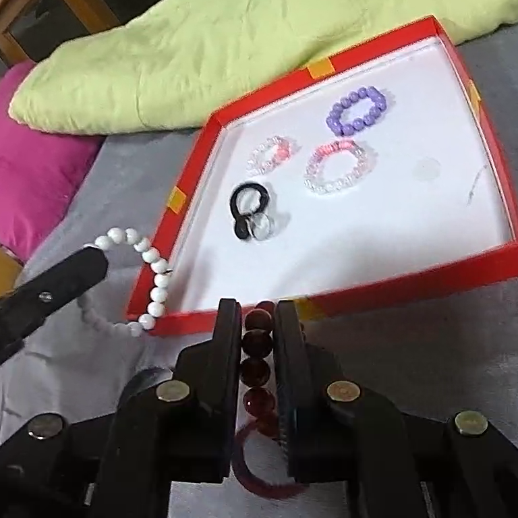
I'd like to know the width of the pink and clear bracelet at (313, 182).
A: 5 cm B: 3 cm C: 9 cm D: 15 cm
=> A: 5 cm
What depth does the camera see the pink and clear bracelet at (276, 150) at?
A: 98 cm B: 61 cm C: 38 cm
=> C: 38 cm
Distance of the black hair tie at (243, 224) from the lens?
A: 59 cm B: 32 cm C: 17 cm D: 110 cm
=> B: 32 cm
